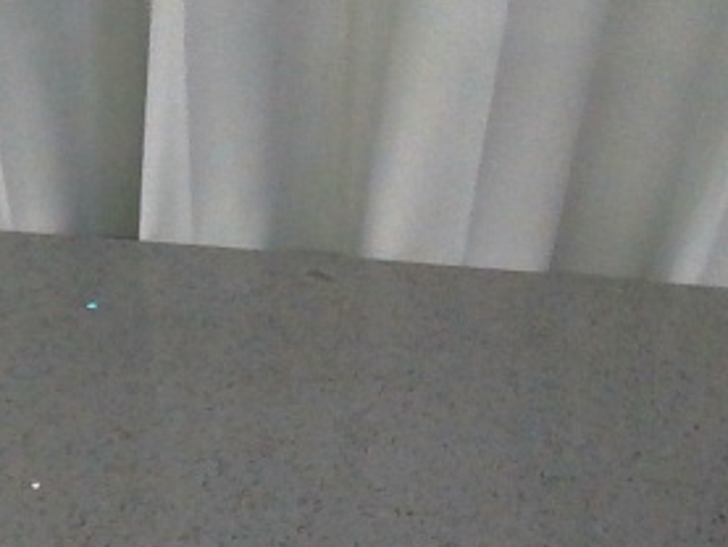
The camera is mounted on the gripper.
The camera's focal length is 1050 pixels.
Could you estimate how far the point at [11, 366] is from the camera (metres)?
0.561
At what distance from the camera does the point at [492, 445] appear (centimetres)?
53.8
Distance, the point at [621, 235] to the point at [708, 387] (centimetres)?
13.9
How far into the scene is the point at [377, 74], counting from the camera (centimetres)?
64.3
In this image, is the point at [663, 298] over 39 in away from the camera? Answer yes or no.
No
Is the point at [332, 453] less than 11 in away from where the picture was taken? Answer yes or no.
No
